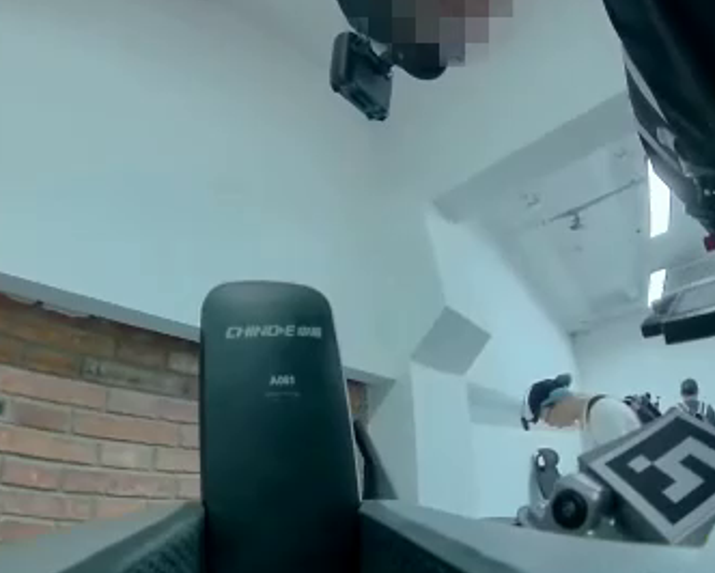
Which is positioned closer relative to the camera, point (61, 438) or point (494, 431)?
point (61, 438)

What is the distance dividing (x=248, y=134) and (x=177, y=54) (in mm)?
410

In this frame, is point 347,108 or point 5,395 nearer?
point 5,395

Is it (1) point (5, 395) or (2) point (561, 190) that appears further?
(2) point (561, 190)

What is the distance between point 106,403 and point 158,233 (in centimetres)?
38.9

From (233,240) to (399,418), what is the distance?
2.416 feet

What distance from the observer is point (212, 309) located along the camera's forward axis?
4.20 inches

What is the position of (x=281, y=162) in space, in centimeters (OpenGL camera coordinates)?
(-24.2, 42.4, -105.9)

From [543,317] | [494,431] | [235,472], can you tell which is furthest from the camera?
[543,317]

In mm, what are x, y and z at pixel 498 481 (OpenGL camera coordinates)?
(928, -1154, -1790)

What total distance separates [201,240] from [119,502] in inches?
24.13

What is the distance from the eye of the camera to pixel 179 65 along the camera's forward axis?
2.950 feet

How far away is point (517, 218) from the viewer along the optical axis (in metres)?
2.922

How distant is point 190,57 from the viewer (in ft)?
3.149

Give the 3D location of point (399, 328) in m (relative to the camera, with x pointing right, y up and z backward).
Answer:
(0.146, -0.141, -1.125)

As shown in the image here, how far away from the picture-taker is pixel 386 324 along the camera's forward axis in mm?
1138

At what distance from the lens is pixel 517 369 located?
2107 millimetres

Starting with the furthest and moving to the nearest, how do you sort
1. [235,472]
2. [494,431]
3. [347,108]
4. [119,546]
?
[494,431], [347,108], [235,472], [119,546]

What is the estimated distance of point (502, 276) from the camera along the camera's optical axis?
105.82 inches

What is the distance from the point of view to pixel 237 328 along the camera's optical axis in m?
0.106

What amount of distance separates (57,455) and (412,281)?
1.123 m

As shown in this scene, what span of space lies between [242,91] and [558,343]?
410.4cm

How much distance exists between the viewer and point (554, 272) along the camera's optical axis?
3.682 meters
